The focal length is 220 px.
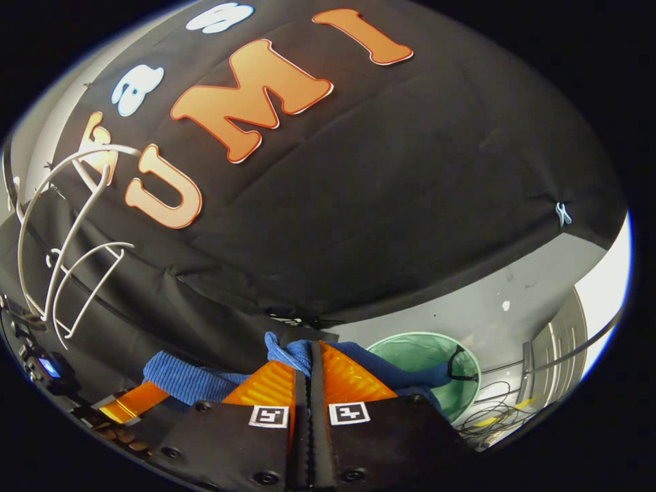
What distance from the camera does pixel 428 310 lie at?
116.6 cm

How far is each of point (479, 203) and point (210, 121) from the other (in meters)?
0.945

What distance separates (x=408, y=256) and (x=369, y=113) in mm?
644

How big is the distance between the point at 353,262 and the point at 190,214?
2.199ft

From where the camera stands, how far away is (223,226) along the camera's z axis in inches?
28.59

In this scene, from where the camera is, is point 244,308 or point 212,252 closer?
point 212,252

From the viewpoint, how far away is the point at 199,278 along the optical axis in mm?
936

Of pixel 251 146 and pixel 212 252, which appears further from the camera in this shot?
pixel 212 252

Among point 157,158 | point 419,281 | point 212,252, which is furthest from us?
point 419,281

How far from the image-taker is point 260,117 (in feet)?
1.526

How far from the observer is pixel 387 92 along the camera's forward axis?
0.430m

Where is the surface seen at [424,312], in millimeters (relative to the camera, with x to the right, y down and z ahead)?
(590, 444, 1185)

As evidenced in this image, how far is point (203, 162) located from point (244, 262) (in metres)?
0.498

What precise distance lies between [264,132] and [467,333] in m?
1.295

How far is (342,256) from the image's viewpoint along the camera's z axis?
0.877 meters

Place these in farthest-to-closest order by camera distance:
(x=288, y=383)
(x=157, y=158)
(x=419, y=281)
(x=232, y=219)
(x=419, y=281) → (x=232, y=219) → (x=157, y=158) → (x=288, y=383)

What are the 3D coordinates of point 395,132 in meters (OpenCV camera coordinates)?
(0.198, -0.355, 0.516)

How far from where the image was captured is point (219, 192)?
62.3 cm

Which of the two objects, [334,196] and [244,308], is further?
[244,308]

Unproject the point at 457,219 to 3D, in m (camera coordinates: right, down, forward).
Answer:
(0.505, -0.119, 0.742)

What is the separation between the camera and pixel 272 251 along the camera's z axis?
833 mm

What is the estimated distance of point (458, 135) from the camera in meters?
0.500

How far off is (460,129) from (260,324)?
135.8 cm
